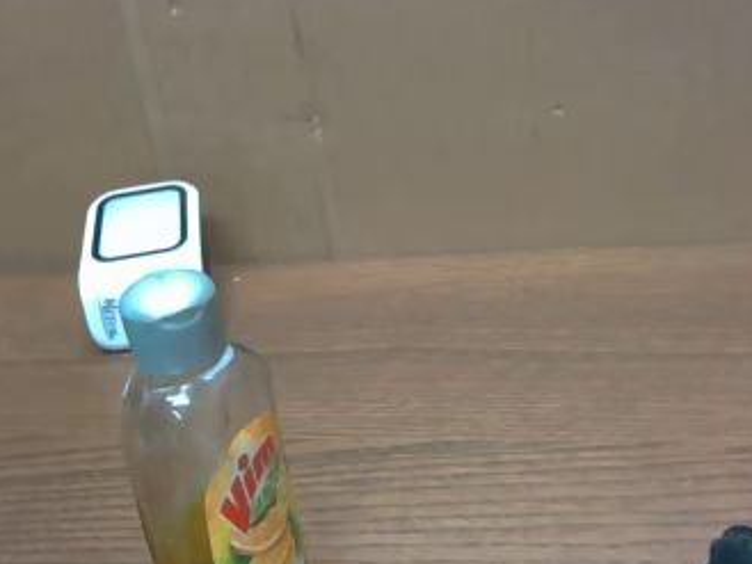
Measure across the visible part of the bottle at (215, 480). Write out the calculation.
True span ≈ 5.2 cm
Edge pixels: (136, 499), (286, 465)
Span in pixels = √((286 - 136)² + (499 - 465)²) = 154 px
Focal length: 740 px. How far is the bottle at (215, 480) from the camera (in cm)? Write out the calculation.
Distance from the camera = focal length · true span / span in pixels = 740 · 5.2 / 154 = 25.0 cm
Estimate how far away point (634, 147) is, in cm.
56.6
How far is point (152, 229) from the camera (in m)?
0.565
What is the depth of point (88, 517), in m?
0.388
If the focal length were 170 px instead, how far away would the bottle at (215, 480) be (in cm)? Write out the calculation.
Distance from the camera = focal length · true span / span in pixels = 170 · 5.2 / 154 = 5.7 cm
